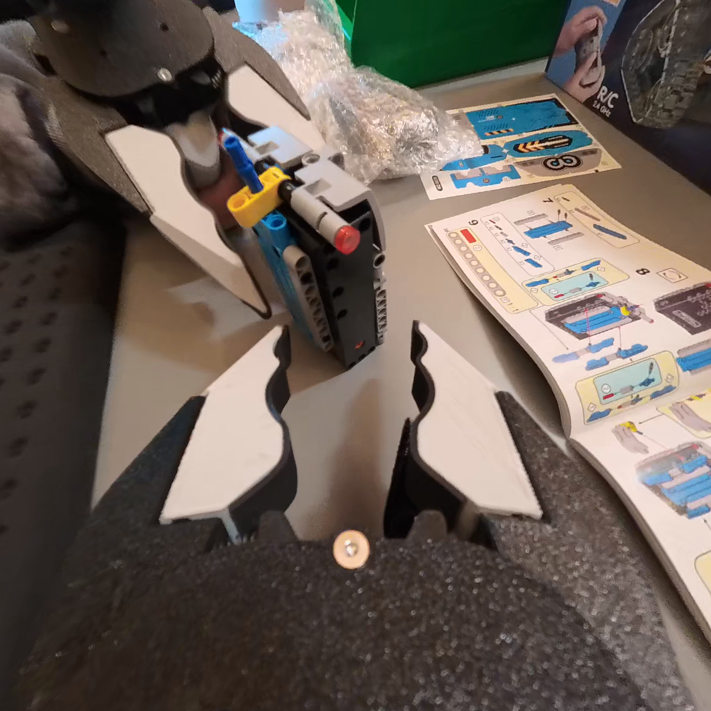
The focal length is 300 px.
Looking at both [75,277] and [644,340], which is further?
[75,277]

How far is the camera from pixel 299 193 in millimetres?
98

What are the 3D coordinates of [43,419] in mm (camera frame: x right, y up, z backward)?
(-176, -36, -171)

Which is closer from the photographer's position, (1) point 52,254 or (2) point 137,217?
(1) point 52,254

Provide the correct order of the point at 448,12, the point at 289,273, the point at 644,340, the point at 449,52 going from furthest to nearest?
the point at 449,52 > the point at 448,12 > the point at 644,340 > the point at 289,273

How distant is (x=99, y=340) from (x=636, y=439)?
327 millimetres

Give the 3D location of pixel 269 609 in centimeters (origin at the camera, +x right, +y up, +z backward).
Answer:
(-1.3, -3.7, -4.5)

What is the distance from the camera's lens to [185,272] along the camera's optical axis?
0.790 feet

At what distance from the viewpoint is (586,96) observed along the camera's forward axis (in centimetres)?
29.9

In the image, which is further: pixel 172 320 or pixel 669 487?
pixel 172 320

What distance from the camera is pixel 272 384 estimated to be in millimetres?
95

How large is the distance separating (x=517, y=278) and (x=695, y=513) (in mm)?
148

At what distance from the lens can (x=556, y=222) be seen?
0.765ft

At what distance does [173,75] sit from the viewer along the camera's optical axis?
0.461 ft

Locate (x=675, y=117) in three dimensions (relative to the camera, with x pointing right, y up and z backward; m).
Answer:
(0.255, 0.190, -0.241)

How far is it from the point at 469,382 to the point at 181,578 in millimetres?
84

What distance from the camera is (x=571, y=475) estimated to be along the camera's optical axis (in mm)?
68

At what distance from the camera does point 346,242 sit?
0.092 metres

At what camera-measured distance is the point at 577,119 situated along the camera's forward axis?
296 mm

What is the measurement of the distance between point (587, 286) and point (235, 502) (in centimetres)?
22.9

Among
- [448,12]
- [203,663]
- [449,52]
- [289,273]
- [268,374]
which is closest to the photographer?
[203,663]

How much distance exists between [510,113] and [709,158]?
167 mm

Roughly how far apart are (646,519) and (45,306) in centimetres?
36.6
